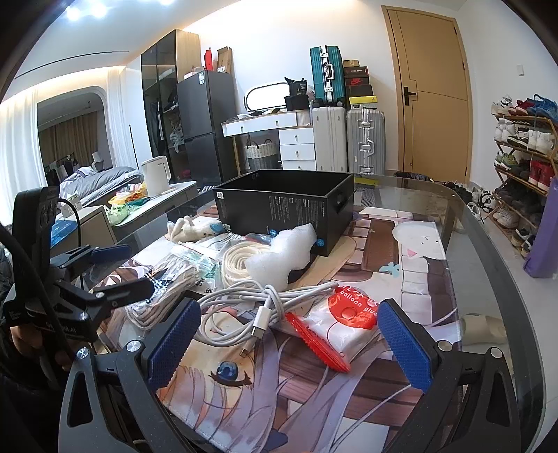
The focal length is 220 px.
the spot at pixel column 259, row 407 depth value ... 10.8 cm
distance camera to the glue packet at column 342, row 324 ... 13.9 cm
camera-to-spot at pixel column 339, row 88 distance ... 151.6 cm
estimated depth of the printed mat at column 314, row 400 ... 11.0 cm
